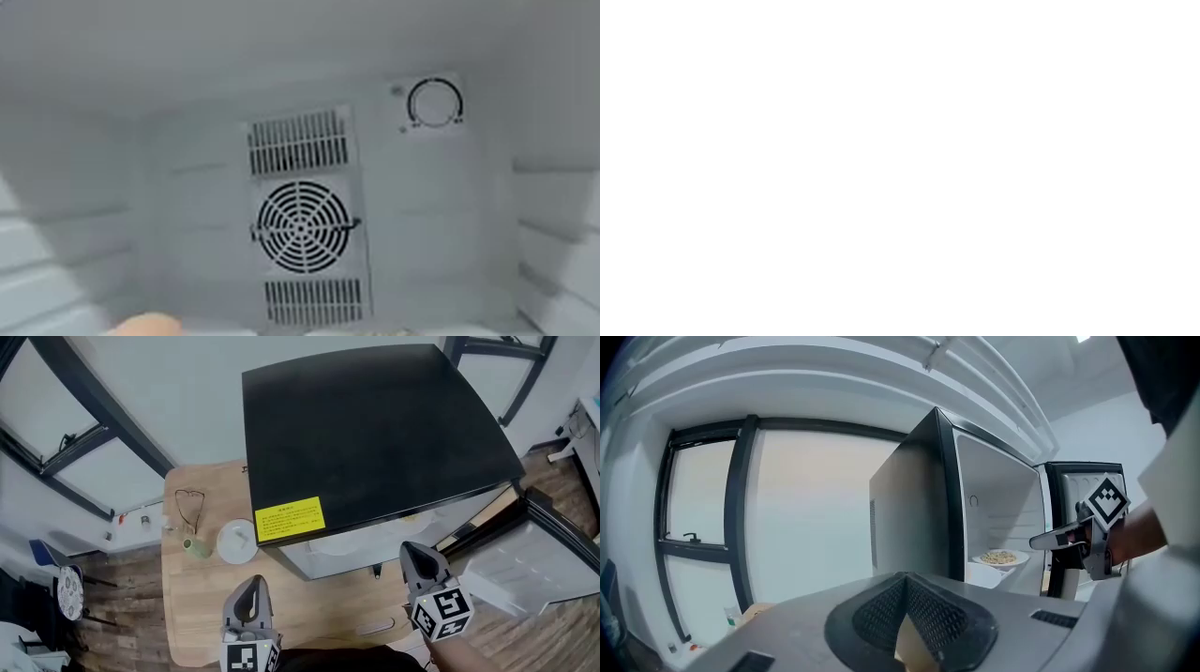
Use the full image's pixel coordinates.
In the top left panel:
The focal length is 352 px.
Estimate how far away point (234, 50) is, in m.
0.238
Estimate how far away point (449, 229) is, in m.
0.270
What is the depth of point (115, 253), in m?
0.322
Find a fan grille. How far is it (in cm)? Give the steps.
Location: (309, 223)
Edge pixels: (271, 193), (335, 258)
Span in pixels = √((335 − 271)² + (258 − 193)²) = 91 px
True span ≈ 8.0 cm
Distance = focal length × true span / span in pixels = 352 × 8.0 / 91 = 30.9 cm
